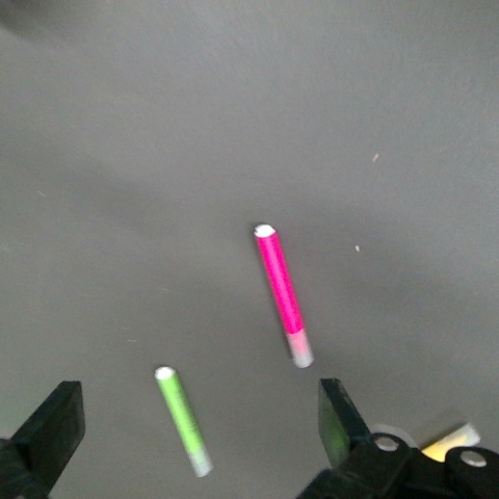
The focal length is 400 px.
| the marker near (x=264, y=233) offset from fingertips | Right by 3.9 cm; up by 6.5 cm; forward by 16.2 cm. |
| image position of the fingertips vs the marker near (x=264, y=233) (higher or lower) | Lower. |
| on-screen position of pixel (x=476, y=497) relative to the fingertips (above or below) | Below. |
